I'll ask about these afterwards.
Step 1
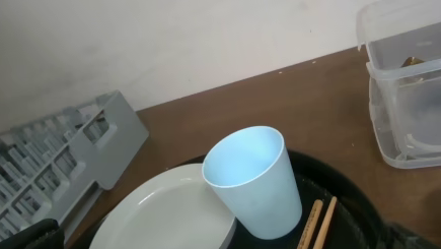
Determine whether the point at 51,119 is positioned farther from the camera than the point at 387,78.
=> yep
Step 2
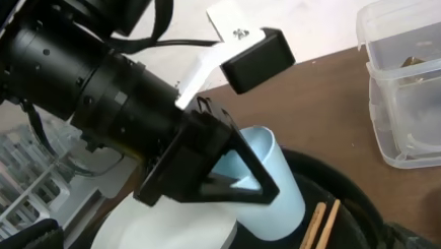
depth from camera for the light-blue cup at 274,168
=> 10.6 inches
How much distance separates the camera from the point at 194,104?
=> 8.9 inches
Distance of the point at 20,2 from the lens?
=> 7.6 inches
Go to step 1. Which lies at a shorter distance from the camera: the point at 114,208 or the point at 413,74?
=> the point at 413,74
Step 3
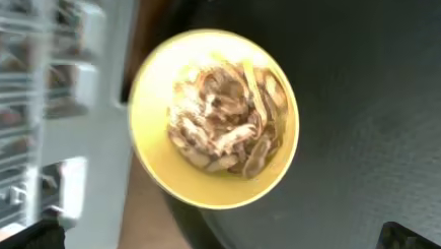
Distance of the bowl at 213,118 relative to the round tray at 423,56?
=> 6.0 inches
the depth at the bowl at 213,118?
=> 9.9 inches
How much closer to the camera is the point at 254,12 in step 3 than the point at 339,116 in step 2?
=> 6.8 inches
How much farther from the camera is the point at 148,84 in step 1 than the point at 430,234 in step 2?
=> 18.9 inches
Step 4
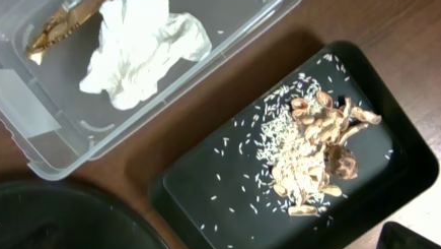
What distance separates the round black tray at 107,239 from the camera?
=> 15.6 inches
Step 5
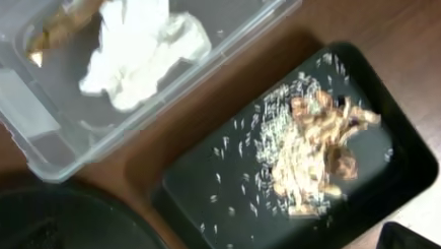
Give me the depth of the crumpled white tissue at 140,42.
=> 12.9 inches
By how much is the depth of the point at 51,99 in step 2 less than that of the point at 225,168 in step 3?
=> 2.6 inches
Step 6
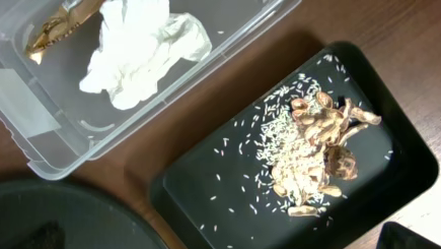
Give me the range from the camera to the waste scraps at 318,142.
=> 14.8 inches
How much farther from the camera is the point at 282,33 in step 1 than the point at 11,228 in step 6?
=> 7.5 inches
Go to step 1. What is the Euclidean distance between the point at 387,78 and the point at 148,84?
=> 22.0 inches
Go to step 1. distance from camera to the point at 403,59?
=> 15.4 inches
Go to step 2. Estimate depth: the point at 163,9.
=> 8.2 inches
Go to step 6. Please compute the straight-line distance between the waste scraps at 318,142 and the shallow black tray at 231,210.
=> 5.0 inches
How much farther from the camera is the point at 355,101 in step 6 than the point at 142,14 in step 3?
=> 3.5 inches
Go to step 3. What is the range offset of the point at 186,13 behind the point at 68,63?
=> 2.0 inches
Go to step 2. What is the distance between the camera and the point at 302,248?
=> 11.0 inches
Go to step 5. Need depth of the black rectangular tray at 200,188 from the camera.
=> 15.4 inches
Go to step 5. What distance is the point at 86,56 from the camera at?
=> 14.8 inches
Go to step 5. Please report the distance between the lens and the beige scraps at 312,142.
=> 14.8 inches
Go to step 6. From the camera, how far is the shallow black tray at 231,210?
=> 15.4 inches
